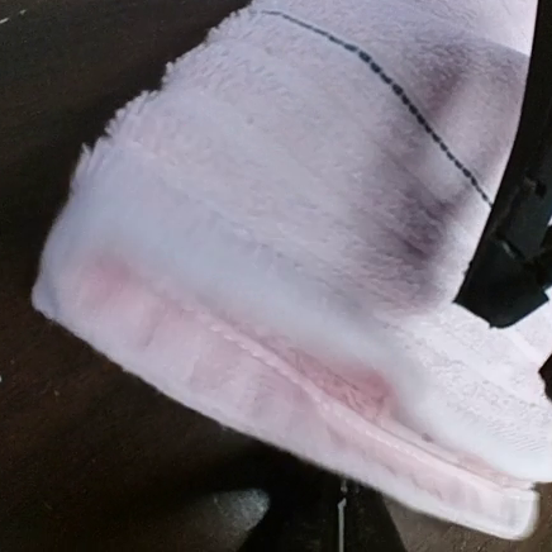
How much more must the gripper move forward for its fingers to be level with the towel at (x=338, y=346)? 1.1 centimeters or so.
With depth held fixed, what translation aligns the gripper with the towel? The move is 0.1 centimeters left and 3.3 centimeters up.
